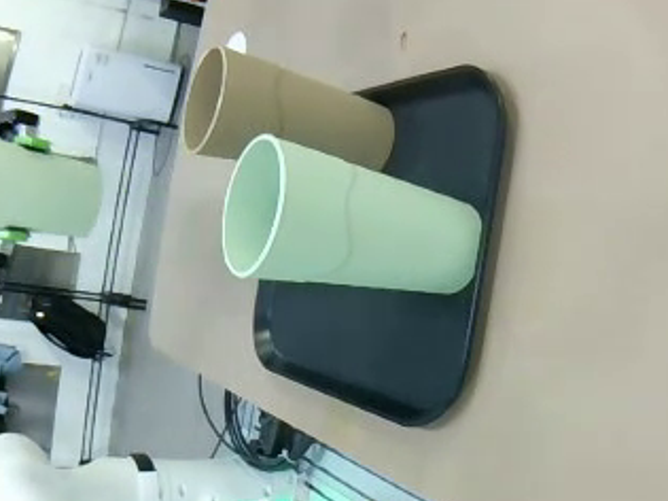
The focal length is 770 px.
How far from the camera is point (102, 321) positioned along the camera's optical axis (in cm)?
409.8

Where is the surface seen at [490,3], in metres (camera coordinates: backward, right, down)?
(-0.555, 0.116, -0.189)

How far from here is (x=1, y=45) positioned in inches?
152.33

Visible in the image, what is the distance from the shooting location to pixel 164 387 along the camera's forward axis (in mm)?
3694

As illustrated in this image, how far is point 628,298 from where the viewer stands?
0.40 m

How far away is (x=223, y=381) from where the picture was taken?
85.9 centimetres

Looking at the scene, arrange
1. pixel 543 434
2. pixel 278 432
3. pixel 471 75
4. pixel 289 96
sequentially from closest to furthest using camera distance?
pixel 543 434
pixel 471 75
pixel 289 96
pixel 278 432

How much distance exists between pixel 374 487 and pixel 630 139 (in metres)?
0.55

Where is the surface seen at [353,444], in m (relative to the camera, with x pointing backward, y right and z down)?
(-0.611, 0.015, 0.157)

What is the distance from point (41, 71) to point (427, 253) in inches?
157.77

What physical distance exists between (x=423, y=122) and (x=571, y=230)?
0.629 ft

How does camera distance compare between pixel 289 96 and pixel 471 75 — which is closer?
pixel 471 75

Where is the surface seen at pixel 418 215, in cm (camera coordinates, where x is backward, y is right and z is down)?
(-48.4, 5.3, -2.3)

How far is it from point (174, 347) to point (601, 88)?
0.73m

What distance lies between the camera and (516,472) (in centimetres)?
44.9

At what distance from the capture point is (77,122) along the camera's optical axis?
407.7 cm

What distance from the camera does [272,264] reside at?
0.44 meters

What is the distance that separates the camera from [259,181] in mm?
492

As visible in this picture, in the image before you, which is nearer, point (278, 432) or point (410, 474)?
point (410, 474)

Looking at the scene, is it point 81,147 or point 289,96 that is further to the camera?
point 81,147

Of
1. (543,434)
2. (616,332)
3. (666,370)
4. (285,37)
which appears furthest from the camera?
(285,37)

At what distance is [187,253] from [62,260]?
3324mm

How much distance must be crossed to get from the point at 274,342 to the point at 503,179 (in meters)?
0.34
